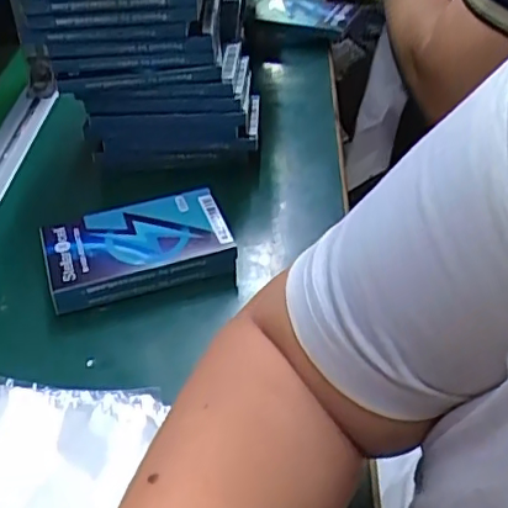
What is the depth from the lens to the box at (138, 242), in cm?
51.9
